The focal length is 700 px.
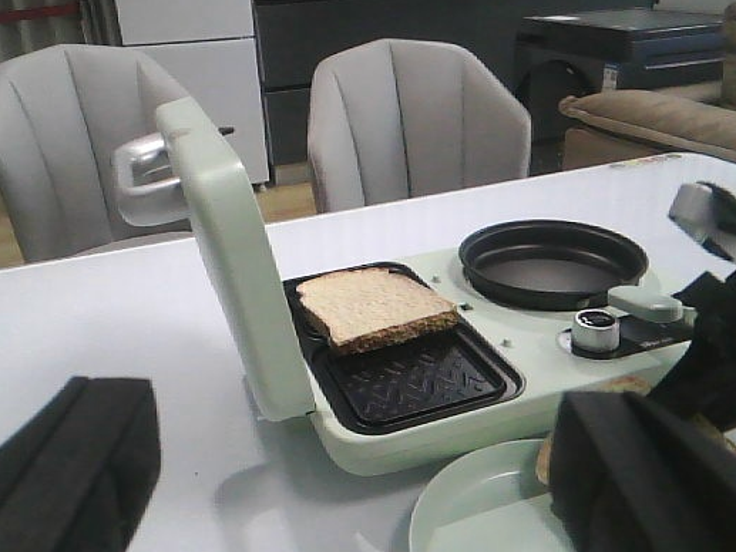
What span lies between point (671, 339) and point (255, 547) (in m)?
0.333

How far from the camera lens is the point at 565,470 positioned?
0.346 feet

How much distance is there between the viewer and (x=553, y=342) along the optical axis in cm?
53.1

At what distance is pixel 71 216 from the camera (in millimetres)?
1619

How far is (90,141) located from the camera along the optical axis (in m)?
1.636

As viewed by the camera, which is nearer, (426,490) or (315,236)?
(426,490)

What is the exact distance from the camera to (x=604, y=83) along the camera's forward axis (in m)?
2.070

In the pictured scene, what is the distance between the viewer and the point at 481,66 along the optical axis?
1453mm

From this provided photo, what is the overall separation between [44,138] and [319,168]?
2.197 ft

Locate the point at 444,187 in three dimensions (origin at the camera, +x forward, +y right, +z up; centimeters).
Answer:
(150.5, 16.6, 19.2)

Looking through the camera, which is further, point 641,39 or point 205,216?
point 641,39

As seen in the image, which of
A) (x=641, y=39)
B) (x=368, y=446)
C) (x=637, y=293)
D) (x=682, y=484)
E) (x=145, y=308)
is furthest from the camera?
(x=641, y=39)

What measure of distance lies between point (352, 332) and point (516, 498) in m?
0.165

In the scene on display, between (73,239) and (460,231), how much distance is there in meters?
1.090

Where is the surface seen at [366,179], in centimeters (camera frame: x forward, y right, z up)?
(145.6, -0.3, 20.1)

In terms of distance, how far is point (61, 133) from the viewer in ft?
5.188

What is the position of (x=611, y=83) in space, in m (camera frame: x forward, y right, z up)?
(2.045, 0.708, 0.562)

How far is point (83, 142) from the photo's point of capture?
162.1 centimetres

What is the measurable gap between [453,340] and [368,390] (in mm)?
88

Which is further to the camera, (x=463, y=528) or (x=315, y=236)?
(x=315, y=236)

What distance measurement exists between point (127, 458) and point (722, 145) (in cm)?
170.3

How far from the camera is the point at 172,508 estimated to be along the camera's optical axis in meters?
0.473

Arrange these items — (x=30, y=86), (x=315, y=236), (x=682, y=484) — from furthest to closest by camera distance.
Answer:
(x=30, y=86) → (x=315, y=236) → (x=682, y=484)
